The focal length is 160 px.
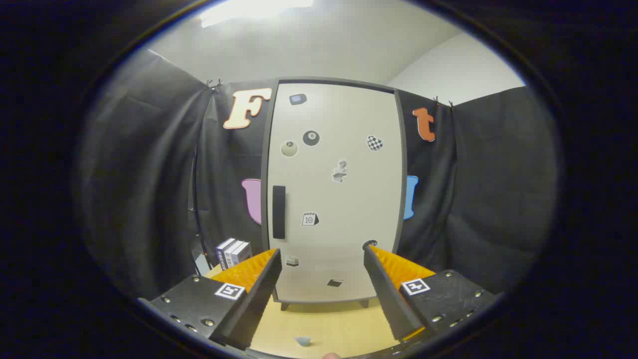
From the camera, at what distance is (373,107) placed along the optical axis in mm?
402

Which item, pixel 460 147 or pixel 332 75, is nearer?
pixel 460 147

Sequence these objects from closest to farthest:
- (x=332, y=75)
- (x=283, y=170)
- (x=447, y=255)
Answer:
(x=283, y=170) < (x=447, y=255) < (x=332, y=75)

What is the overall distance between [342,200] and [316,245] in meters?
0.16

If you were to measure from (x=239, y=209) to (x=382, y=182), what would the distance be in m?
0.80

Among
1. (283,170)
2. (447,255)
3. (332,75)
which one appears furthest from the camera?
(332,75)

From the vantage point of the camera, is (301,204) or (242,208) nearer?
(301,204)

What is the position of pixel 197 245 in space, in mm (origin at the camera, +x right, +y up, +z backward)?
(-829, -452, -771)

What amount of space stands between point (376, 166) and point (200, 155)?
0.97m

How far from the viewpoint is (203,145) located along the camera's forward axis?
2.542 feet

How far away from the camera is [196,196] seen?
2.562 feet

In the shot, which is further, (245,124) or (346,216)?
(245,124)

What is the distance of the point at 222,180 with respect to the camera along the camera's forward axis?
2.724ft

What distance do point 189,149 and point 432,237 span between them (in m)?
1.79

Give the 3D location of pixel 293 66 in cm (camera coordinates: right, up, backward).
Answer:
(-33.7, 160.3, -139.3)

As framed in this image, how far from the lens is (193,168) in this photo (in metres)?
0.77

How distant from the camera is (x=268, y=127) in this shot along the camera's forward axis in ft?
1.31

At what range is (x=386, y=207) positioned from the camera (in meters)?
0.42

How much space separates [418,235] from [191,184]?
153.2 centimetres

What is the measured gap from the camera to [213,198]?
0.82 meters

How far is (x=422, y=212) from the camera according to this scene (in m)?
0.92

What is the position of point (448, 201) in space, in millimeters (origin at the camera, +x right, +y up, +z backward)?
(887, -127, -901)

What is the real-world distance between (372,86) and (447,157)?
89.1 cm
